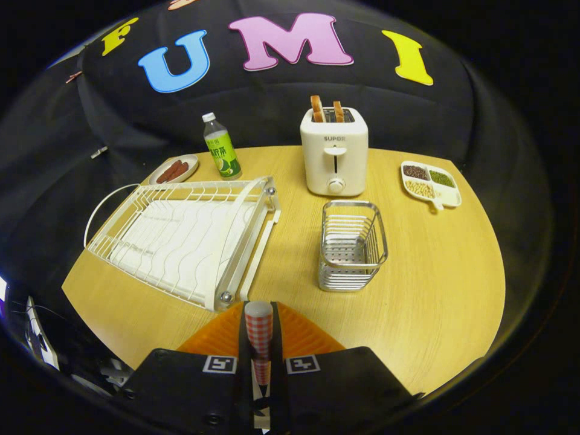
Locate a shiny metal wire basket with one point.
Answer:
(352, 248)

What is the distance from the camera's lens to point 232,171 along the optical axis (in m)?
0.473

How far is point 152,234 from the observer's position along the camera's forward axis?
37.6 cm

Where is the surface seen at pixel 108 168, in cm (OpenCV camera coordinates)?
(-97.5, -33.5, 70.6)

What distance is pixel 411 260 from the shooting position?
0.264 metres

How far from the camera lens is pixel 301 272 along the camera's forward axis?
0.927ft

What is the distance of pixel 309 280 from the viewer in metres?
0.270

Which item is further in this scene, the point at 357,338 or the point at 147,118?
the point at 147,118

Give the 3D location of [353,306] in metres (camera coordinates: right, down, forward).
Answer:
(0.088, 0.132, 0.229)

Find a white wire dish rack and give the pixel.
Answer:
[186, 241]

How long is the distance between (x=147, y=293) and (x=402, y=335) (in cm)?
42.5

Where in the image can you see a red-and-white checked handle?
[258,329]

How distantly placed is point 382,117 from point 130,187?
125.4 cm

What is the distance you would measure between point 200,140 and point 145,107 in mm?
335

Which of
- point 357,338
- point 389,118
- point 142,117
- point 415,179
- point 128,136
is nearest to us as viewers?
point 357,338

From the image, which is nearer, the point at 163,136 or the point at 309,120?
the point at 309,120

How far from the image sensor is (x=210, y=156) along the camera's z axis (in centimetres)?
63.3

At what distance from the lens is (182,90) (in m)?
0.498

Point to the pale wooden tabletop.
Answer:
(446, 290)

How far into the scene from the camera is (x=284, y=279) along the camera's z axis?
0.277m

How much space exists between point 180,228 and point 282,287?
0.877 ft
